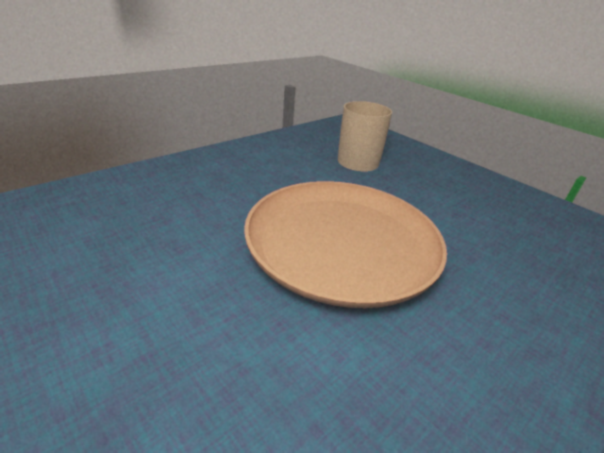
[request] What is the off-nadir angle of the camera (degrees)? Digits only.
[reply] 55
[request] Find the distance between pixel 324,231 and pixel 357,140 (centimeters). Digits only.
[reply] 20
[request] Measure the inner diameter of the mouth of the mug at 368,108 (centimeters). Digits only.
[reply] 7
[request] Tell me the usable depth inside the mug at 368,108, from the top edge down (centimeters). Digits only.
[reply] 9
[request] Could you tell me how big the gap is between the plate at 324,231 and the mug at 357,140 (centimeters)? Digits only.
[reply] 10
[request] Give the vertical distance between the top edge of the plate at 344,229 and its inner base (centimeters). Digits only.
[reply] 2
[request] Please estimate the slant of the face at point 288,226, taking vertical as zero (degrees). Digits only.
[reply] 90
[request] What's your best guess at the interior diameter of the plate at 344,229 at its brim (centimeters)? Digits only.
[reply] 22
